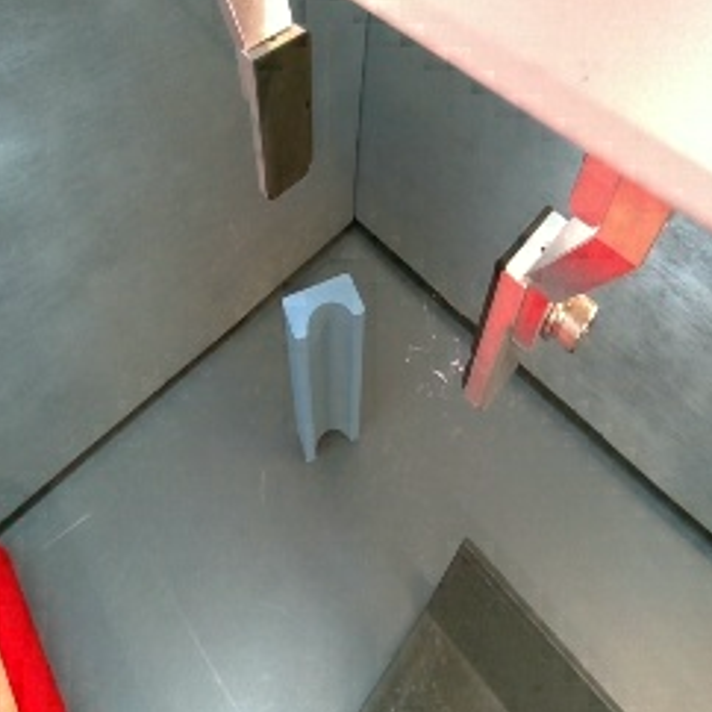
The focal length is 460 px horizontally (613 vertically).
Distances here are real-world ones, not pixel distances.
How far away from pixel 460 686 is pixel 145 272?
278mm

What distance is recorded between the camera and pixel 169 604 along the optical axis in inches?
10.48

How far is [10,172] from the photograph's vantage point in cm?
27.3

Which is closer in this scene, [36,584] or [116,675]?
[116,675]

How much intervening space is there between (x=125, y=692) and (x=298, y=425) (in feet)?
0.476

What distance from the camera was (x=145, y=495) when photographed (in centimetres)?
29.6

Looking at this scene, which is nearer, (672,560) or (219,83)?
(672,560)

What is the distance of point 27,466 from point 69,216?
0.122m

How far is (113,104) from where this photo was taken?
0.992 ft

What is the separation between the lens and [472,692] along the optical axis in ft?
0.798

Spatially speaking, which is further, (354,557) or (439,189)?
(439,189)

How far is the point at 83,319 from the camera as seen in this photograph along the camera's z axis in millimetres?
297

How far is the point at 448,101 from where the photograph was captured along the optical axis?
0.371 m

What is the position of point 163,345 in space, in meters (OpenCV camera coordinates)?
(-0.138, -0.006, 0.325)

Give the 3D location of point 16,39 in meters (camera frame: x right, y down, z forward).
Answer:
(-0.208, -0.145, 0.274)

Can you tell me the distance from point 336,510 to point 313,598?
43mm

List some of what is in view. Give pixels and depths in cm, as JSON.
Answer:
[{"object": "board", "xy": [1, 639], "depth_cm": 21.6}]

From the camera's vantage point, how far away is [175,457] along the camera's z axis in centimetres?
30.9
